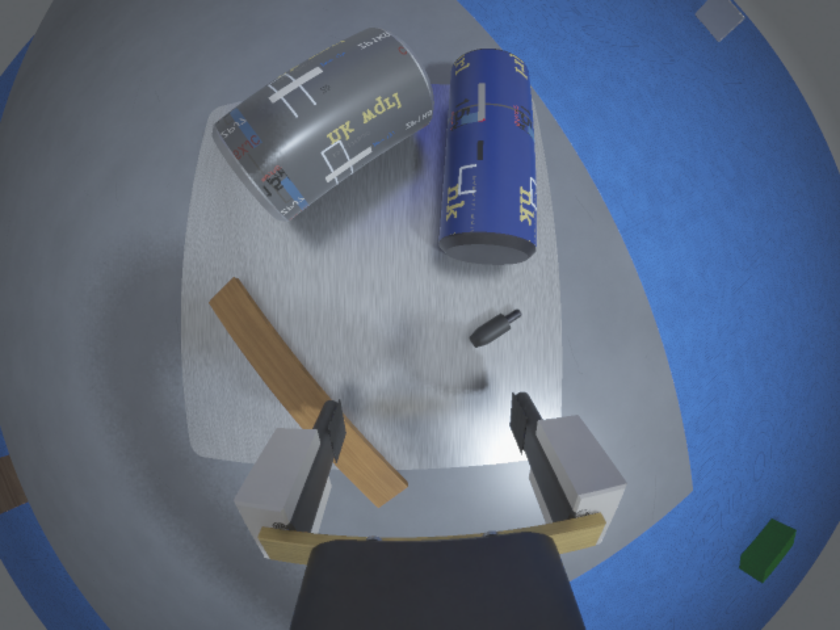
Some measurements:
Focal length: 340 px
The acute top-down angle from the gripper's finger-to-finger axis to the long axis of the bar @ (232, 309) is 52°.
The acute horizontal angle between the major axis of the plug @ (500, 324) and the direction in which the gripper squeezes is 29°.
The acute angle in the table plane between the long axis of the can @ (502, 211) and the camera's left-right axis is 85°.
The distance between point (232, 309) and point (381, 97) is 14.9 cm.
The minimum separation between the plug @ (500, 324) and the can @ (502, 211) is 2.7 cm.
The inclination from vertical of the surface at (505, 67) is 82°.
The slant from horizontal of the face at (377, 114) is 57°.
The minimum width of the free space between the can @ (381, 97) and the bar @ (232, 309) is 4.7 cm.
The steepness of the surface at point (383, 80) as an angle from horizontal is 35°.
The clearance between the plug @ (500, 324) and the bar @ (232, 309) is 8.6 cm.
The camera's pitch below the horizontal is 86°.
